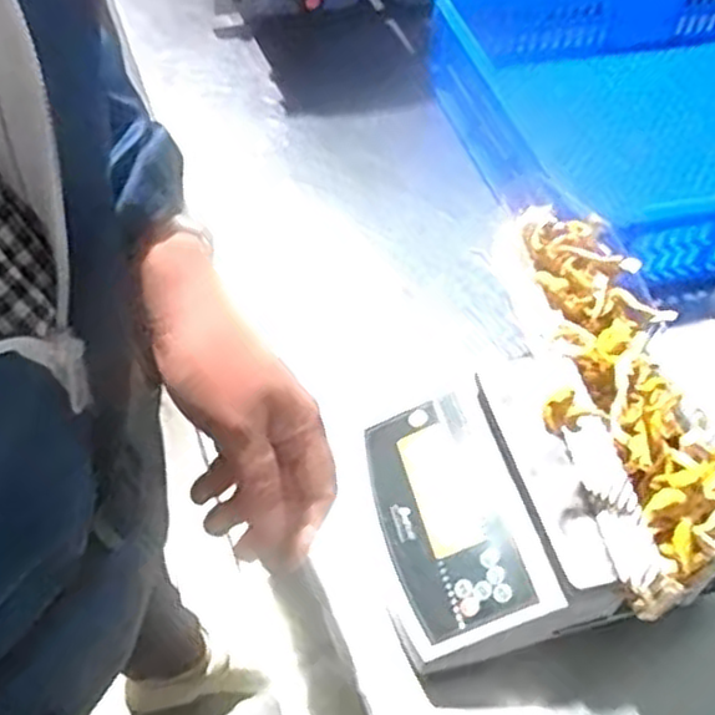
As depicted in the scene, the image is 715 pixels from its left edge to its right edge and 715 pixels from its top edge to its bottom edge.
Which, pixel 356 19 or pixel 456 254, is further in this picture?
pixel 356 19

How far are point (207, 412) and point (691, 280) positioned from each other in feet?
1.998

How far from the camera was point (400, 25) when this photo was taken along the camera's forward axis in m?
1.100

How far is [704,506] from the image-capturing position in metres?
0.514

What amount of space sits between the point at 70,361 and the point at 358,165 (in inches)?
28.76

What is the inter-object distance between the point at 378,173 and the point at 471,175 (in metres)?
0.100

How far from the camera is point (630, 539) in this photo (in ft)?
1.791

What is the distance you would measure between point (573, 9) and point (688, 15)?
0.560ft

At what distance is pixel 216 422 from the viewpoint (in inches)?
16.28

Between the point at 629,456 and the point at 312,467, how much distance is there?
0.199 m

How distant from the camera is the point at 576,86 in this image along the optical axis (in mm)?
1092

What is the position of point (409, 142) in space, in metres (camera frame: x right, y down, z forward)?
(0.059, -0.239, 0.978)

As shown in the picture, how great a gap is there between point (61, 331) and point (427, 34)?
35.55 inches

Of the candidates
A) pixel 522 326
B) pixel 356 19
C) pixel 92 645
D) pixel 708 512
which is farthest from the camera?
pixel 356 19

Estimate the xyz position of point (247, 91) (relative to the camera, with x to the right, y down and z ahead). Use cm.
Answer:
(-12.3, -29.8, 99.0)

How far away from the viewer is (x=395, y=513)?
0.607 metres

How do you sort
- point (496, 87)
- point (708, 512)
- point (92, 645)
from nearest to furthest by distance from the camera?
point (92, 645)
point (708, 512)
point (496, 87)

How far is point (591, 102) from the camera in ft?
3.542

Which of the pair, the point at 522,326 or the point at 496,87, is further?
the point at 496,87

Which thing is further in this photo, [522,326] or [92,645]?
[522,326]

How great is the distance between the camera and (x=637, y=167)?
40.52 inches

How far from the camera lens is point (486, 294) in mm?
821

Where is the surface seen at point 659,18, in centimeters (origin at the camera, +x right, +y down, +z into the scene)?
(40.4, -45.2, 116.4)
